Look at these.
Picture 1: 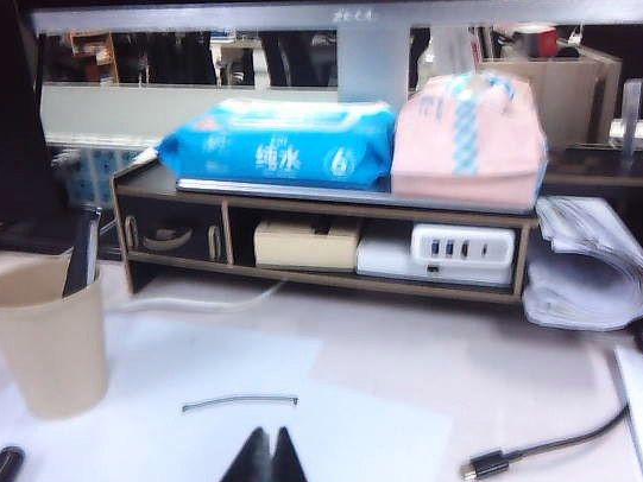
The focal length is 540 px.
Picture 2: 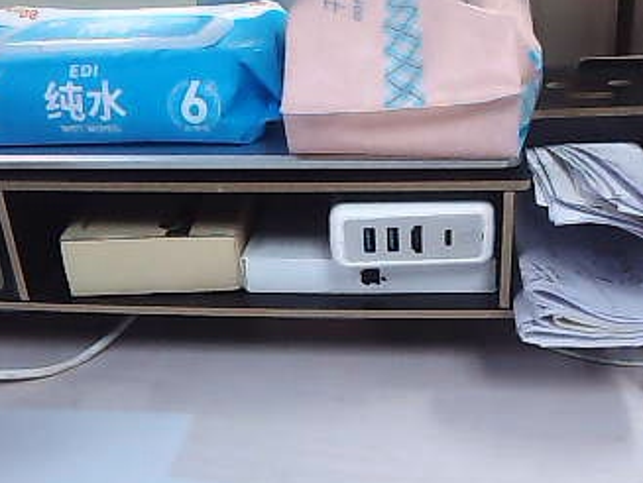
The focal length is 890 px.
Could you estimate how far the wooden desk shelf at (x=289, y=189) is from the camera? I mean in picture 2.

16.4 in

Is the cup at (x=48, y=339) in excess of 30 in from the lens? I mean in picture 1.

no

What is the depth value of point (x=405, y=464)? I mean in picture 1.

13.0 in

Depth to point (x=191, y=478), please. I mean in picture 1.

12.7 in

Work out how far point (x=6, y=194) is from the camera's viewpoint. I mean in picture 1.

22.0 in

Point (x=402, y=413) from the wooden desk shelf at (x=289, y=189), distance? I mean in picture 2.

4.7 in

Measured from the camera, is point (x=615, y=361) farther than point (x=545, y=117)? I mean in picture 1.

no

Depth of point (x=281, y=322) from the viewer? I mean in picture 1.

18.8 in

